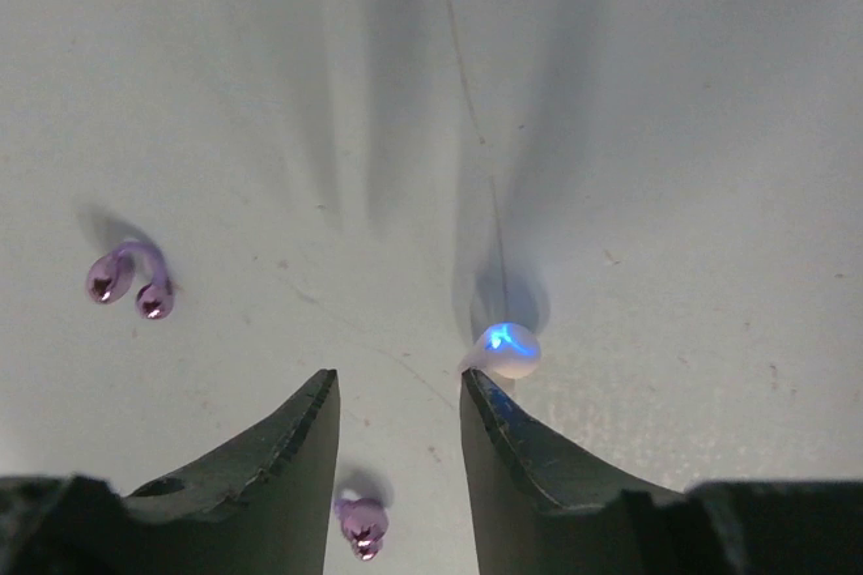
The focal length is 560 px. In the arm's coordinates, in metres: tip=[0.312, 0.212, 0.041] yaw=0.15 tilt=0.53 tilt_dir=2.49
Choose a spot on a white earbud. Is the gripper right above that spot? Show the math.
White earbud: at (502, 353)
Going straight down, the gripper lands at: (433, 332)
Error right in the picture ≈ 0.021 m
Error up in the picture ≈ -0.002 m
Picture right, in the arm's axes = (cos(yaw), sin(yaw)) = (cos(0.15), sin(0.15)) = (0.989, 0.149)
Picture up, in the arm's axes = (-sin(yaw), cos(yaw)) = (-0.149, 0.989)
Move = error right * picture right + error up * picture up = 0.021 * (0.989, 0.149) + (-0.002) * (-0.149, 0.989) = (0.021, 0.001) m
New position = tip + move = (0.312, 0.212) + (0.021, 0.001) = (0.333, 0.213) m
Length of the move = sqrt(0.021^2 + 0.001^2) = 0.021 m
Lined up (within 0.02 m)? 0.021 >= 0.02, so no
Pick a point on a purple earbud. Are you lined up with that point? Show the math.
Purple earbud: at (110, 275)
Going straight down, the gripper lands at: (433, 332)
Error right in the picture ≈ -0.111 m
Error up in the picture ≈ 0.007 m
Picture right, in the arm's axes = (cos(yaw), sin(yaw)) = (cos(0.15), sin(0.15)) = (0.989, 0.149)
Picture up, in the arm's axes = (-sin(yaw), cos(yaw)) = (-0.149, 0.989)
Move = error right * picture right + error up * picture up = -0.111 * (0.989, 0.149) + 0.007 * (-0.149, 0.989) = (-0.111, -0.010) m
New position = tip + move = (0.312, 0.212) + (-0.111, -0.010) = (0.201, 0.202) m
Length of the move = sqrt((-0.111)^2 + (-0.010)^2) = 0.111 m
Lined up (within 0.02 m)? 0.111 >= 0.02, so no
